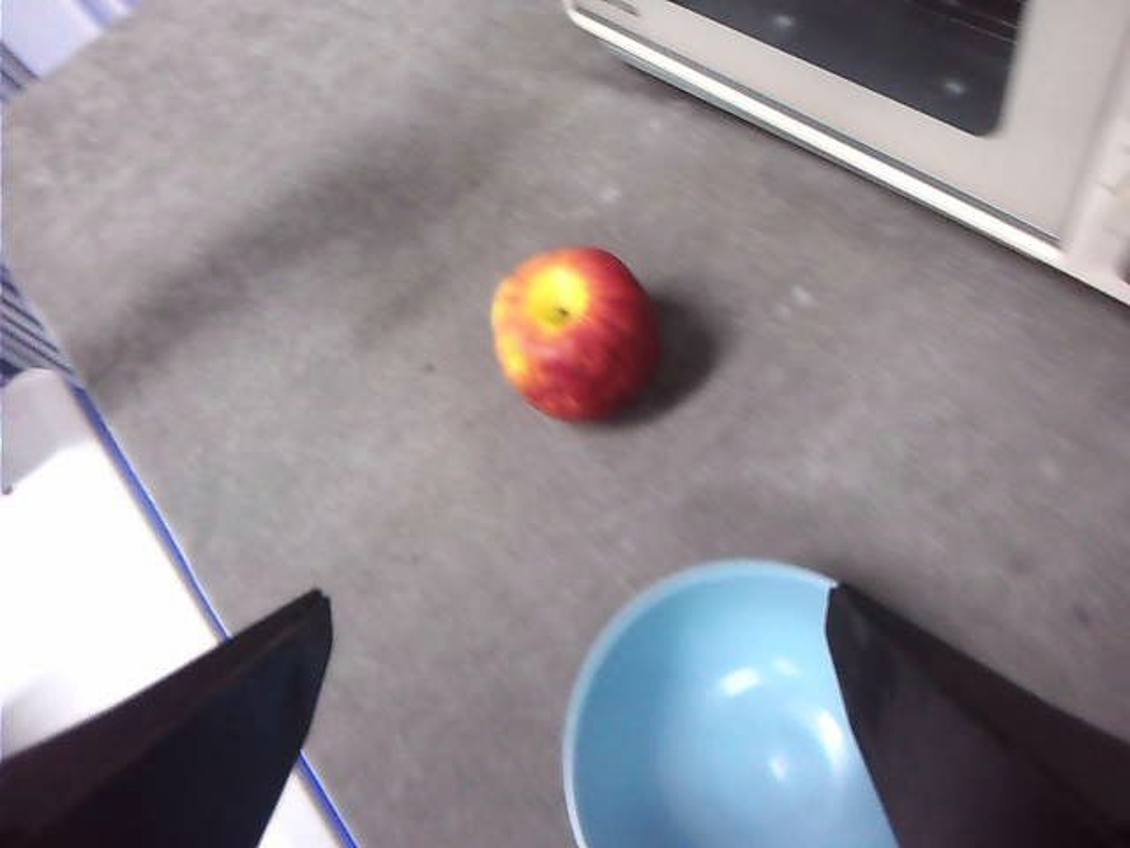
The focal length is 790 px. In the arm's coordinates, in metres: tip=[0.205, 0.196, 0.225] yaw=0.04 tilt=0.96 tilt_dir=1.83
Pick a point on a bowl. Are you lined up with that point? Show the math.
Bowl: pixel (724, 709)
Going straight down, the gripper lands at: (738, 786)
Offset right in the image ≈ -0.001 m
Offset up in the image ≈ 0.025 m
Image right, in the arm's axes = (cos(yaw), sin(yaw)) = (cos(0.04), sin(0.04)) = (0.999, 0.040)
Image up, in the arm's axes = (-sin(yaw), cos(yaw)) = (-0.040, 0.999)
Move = offset right × image right + offset up × image up = -0.001 × (0.999, 0.040) + 0.025 × (-0.040, 0.999) = (-0.002, 0.025) m
Goal = tip + move = (0.205, 0.196) + (-0.002, 0.025) = (0.203, 0.221) m
Distance to move = √((-0.002)² + 0.025²) = 0.025 m
Lined up (within 0.02 m)? 0.025 ≥ 0.02, so no
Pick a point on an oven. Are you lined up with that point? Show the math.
Oven: pixel (919, 90)
Going straight down, the gripper lands at: (738, 786)
Offset right in the image ≈ 0.103 m
Offset up in the image ≈ 0.234 m
Image right, in the arm's axes = (cos(yaw), sin(yaw)) = (cos(0.04), sin(0.04)) = (0.999, 0.040)
Image up, in the arm's axes = (-sin(yaw), cos(yaw)) = (-0.040, 0.999)
Move = offset right × image right + offset up × image up = 0.103 × (0.999, 0.040) + 0.234 × (-0.040, 0.999) = (0.094, 0.238) m
Goal = tip + move = (0.205, 0.196) + (0.094, 0.238) = (0.299, 0.434) m
Distance to move = √(0.094² + 0.238²) = 0.256 m
Lined up (within 0.02 m)? 0.256 ≥ 0.02, so no
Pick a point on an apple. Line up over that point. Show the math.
Apple: pixel (574, 334)
Going straight down, the gripper lands at: (738, 786)
Offset right in the image ≈ -0.042 m
Offset up in the image ≈ 0.162 m
Image right, in the arm's axes = (cos(yaw), sin(yaw)) = (cos(0.04), sin(0.04)) = (0.999, 0.040)
Image up, in the arm's axes = (-sin(yaw), cos(yaw)) = (-0.040, 0.999)
Move = offset right × image right + offset up × image up = -0.042 × (0.999, 0.040) + 0.162 × (-0.040, 0.999) = (-0.048, 0.160) m
Goal = tip + move = (0.205, 0.196) + (-0.048, 0.160) = (0.157, 0.356) m
Distance to move = √((-0.048)² + 0.160²) = 0.167 m
Lined up before moving (within 0.02 m)? 0.167 ≥ 0.02, so no
